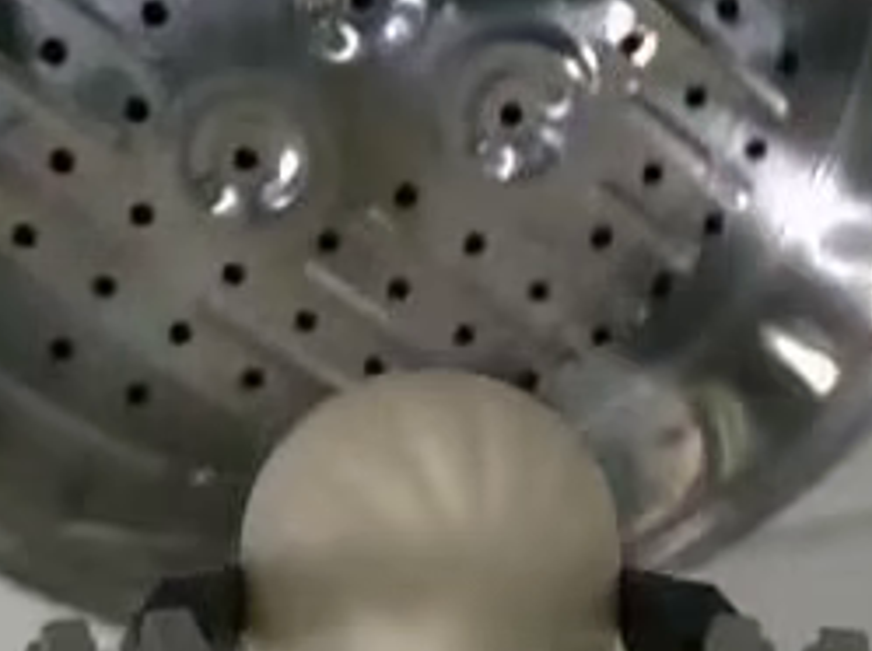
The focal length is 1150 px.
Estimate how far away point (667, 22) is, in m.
0.309
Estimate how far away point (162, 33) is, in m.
0.294
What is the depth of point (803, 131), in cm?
32.2
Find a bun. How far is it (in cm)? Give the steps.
Position in the image: (428, 516)
Edge pixels: (239, 537), (621, 537)
Apparent size = 621 - 239 = 382 px
True size: about 7.7 cm
Depth = focal length * true size / apparent size = 1150 * 7.7 / 382 = 23.2 cm
